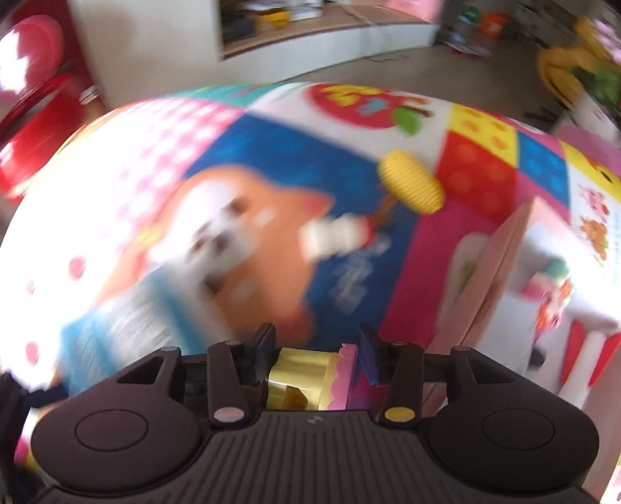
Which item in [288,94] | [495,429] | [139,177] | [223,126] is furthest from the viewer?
[288,94]

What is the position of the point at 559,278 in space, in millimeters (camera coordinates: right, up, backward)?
(204, -14, -176)

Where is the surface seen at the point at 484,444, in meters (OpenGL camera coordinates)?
(0.034, -0.037, -0.042)

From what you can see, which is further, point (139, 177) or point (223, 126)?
point (223, 126)

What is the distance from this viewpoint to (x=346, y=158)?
0.824 feet

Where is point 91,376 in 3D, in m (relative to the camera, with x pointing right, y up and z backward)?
(-0.165, -0.085, -0.154)

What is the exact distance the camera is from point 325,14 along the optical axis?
3.638 ft

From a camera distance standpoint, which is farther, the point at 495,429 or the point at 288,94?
the point at 288,94

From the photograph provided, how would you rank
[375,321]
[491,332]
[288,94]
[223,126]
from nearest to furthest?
[491,332]
[375,321]
[223,126]
[288,94]

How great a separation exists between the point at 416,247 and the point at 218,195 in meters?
0.166

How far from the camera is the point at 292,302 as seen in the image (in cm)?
19.5

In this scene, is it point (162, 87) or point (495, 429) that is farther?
point (162, 87)

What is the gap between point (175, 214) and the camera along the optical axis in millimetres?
215

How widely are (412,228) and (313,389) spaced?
164 millimetres

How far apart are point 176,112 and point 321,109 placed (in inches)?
6.45

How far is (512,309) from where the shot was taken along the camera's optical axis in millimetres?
164

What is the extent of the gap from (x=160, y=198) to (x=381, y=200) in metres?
0.189

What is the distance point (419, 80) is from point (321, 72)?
1.831 feet

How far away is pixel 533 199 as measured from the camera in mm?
173

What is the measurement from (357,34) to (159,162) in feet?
4.842

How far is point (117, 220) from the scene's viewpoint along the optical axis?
0.208m

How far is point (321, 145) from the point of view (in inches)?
10.08

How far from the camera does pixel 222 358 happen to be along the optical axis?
0.275 feet
